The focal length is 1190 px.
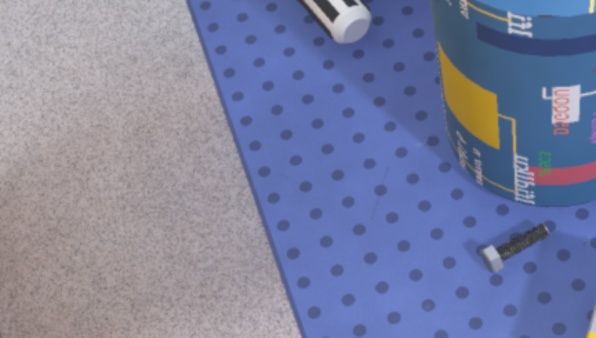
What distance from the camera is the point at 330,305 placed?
443 millimetres

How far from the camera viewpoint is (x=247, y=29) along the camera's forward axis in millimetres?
522

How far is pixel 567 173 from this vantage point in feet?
1.379

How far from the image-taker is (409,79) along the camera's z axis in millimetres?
492

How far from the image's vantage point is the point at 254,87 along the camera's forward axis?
50.4cm

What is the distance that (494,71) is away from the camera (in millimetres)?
382

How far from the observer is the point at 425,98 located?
485 mm
